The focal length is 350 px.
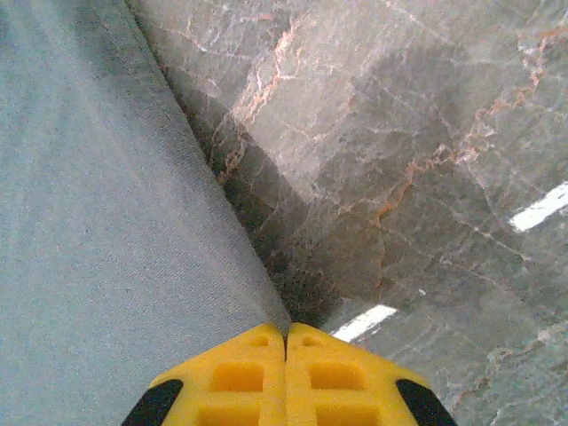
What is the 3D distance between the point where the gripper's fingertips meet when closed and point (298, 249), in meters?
0.03

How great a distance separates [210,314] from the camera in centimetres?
12.1

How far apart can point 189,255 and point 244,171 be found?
36mm

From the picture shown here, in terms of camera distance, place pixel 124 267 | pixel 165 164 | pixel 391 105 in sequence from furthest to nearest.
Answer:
pixel 124 267 → pixel 165 164 → pixel 391 105

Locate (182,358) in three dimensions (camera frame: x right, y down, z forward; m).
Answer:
(-0.041, 0.057, 0.133)

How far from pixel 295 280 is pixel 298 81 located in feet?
0.19

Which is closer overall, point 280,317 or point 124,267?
point 280,317

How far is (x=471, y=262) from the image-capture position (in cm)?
9.1

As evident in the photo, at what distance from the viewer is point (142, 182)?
11.3 centimetres

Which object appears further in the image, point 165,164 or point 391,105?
point 165,164

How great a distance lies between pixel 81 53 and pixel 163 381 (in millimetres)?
95

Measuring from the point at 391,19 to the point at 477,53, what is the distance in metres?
0.02

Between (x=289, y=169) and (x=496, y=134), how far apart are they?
5.2 centimetres

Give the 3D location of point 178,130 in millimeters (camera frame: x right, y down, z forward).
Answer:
(-33, -24, 103)

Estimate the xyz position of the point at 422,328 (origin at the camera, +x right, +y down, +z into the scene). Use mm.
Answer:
(39, 34, 100)

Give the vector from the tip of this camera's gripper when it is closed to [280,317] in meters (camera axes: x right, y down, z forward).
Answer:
(-0.003, -0.003, 0.011)

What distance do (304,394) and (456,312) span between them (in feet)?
0.19

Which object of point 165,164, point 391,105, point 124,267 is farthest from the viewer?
point 124,267

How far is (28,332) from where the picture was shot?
15.9 cm

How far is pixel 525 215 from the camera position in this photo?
83mm

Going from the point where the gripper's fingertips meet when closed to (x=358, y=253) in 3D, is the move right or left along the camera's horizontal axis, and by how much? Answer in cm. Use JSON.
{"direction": "right", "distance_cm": 2.0}

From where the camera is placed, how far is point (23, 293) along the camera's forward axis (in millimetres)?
150

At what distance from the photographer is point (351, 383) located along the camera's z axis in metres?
0.07

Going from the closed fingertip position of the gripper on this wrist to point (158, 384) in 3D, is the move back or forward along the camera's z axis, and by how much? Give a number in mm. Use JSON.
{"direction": "back", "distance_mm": 31}

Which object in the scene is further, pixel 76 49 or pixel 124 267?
pixel 124 267

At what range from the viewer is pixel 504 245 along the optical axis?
8.7 cm

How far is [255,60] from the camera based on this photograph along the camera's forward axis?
93 mm
